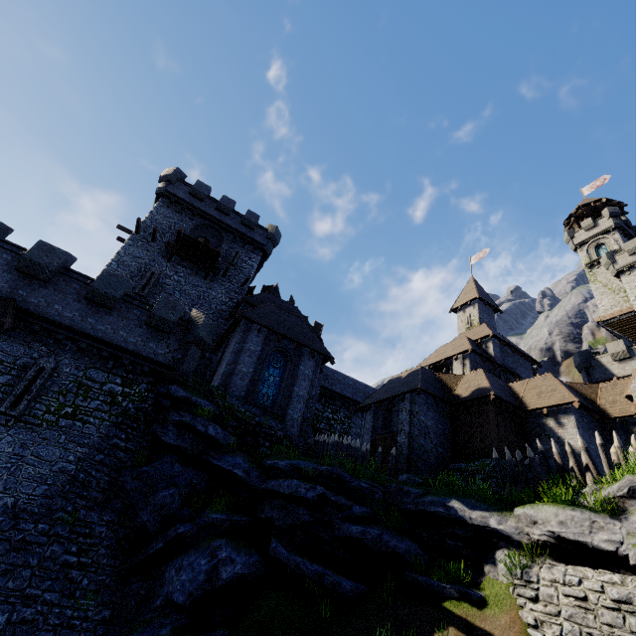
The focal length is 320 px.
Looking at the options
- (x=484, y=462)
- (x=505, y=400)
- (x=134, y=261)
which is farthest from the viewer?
(x=134, y=261)

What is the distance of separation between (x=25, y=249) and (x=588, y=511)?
25.0 m

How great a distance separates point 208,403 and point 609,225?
56785 mm

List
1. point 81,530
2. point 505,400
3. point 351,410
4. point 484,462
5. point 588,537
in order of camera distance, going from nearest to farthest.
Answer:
point 588,537, point 81,530, point 484,462, point 505,400, point 351,410

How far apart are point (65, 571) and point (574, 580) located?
16867mm

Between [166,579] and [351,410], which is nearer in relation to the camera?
[166,579]

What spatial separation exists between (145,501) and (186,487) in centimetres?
160

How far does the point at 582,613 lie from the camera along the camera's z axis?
27.0 ft

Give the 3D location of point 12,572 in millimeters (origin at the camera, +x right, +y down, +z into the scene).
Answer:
(-10811, 9018, 11250)

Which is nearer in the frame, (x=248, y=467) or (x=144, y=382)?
(x=248, y=467)

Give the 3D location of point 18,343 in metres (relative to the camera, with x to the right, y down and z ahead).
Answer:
(-13.48, 1.14, 14.30)

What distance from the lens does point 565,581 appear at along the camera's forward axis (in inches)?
348

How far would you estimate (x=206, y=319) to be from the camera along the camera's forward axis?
18.3 m

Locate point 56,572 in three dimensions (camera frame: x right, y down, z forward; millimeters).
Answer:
(-9617, 9362, 11680)

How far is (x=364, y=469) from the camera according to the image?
15711 mm

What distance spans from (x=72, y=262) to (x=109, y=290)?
9.41ft

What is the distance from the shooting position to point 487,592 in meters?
10.3

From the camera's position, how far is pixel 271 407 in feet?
63.0

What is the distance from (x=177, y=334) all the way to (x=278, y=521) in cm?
1068

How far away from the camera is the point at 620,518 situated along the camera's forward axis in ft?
29.6

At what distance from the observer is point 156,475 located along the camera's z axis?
14102mm

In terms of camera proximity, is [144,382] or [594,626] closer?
[594,626]

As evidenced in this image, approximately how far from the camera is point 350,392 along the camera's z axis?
3691 centimetres
